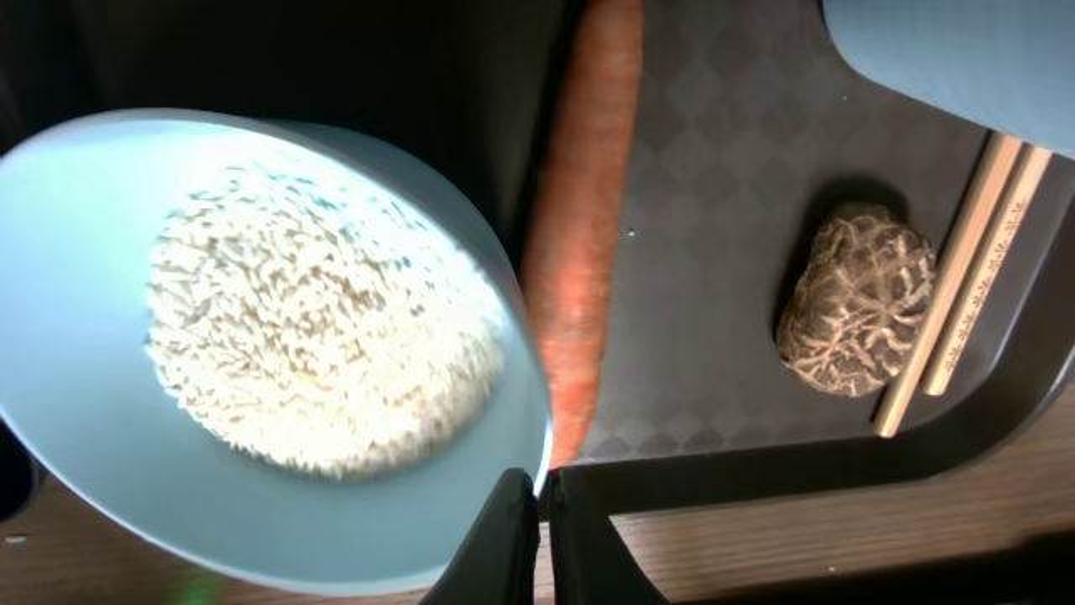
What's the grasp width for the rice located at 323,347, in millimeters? Roughly 88 millimeters
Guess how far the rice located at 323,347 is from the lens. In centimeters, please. Roughly 13.8 centimeters
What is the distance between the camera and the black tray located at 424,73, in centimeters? Roughly 13.3 centimeters
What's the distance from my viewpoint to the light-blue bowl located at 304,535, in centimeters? Roughly 14.4 centimeters
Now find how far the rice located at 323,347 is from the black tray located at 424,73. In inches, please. Roughly 2.9 inches
